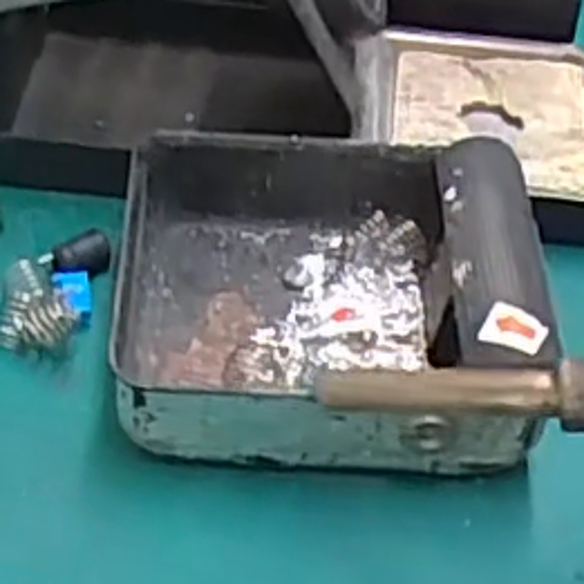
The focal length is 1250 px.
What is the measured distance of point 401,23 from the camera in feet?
1.192

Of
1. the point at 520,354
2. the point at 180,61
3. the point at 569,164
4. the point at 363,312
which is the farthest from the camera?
the point at 180,61

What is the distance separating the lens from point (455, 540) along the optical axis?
26.6 centimetres

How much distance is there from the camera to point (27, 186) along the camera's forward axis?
325mm

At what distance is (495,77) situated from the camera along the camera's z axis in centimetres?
35.6

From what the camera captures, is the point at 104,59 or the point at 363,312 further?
the point at 104,59

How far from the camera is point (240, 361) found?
0.290 metres

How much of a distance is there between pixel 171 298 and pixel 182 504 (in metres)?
0.056

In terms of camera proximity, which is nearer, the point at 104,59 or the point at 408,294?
the point at 408,294

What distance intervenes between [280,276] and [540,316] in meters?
0.073

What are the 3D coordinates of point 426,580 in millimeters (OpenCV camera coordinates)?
(27, 58, 259)

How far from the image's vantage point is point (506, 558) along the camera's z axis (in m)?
0.264

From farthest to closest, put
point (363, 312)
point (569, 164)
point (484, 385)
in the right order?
point (569, 164), point (363, 312), point (484, 385)

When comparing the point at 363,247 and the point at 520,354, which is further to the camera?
the point at 363,247

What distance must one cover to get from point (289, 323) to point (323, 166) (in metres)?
0.041

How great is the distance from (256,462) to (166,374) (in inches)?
1.27

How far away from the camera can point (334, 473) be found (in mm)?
271

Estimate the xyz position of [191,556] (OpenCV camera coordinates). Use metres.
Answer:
(-0.020, 0.053, 0.258)

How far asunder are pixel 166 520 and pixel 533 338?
84 millimetres

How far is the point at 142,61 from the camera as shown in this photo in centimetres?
36.4

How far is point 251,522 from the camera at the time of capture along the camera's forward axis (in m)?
0.264

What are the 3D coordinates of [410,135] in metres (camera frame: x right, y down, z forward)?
(0.032, -0.042, 0.337)
